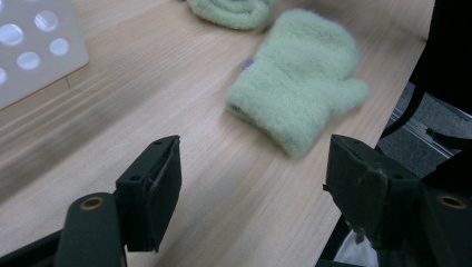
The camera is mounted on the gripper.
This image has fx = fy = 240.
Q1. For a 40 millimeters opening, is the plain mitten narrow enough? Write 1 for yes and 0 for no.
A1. 0

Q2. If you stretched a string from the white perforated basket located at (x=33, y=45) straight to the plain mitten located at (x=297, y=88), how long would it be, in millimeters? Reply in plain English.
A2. Best guess: 138 millimeters.

